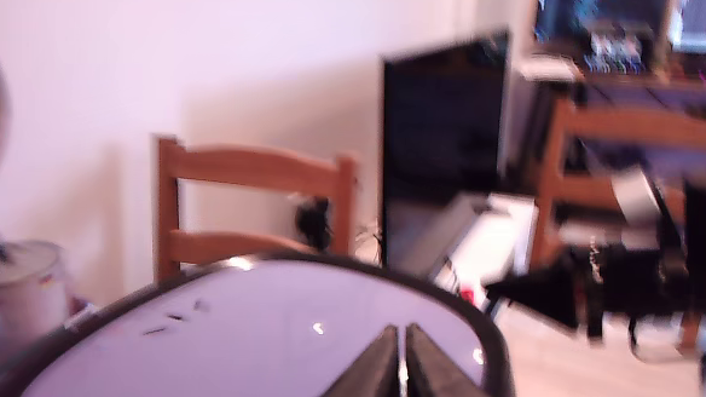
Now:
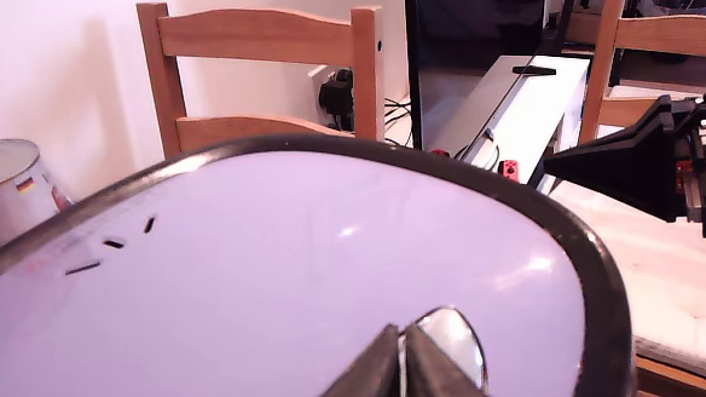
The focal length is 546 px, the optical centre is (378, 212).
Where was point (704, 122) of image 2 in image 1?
[594, 266]
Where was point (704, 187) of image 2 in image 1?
[591, 311]
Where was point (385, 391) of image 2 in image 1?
on the gripper
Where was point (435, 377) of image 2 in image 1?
on the gripper
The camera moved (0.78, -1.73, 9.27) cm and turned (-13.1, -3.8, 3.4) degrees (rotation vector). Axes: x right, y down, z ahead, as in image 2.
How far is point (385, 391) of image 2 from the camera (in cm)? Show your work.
In image 1: it moves with the camera, so can't triangulate
Estimated depth: about 10.0 cm
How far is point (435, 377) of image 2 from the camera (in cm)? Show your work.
In image 1: it moves with the camera, so can't triangulate
Estimated depth: about 10.1 cm
